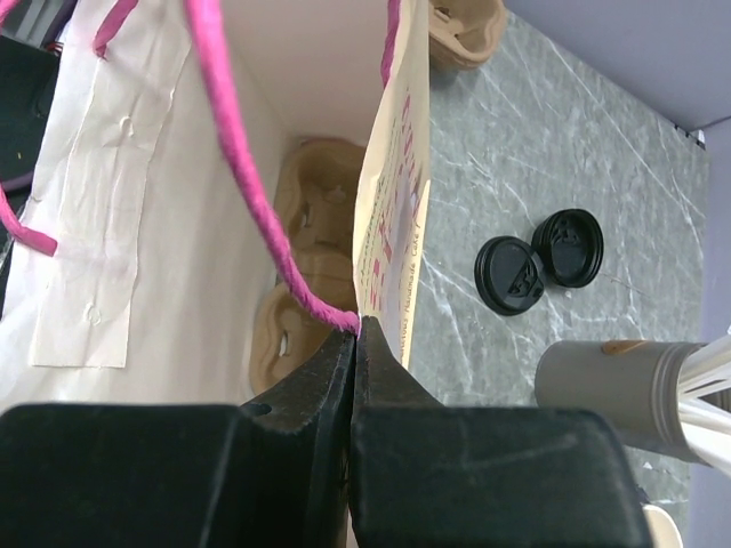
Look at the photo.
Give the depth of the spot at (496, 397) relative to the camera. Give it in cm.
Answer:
Estimated at 48.3 centimetres.
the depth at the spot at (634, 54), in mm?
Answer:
Close to 625 millimetres.
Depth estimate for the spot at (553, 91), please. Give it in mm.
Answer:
581 millimetres or so.
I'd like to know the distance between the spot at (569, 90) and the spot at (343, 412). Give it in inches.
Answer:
approx 25.3 inches
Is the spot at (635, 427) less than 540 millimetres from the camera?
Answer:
yes
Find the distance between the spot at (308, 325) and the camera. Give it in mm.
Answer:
The depth is 370 millimetres.
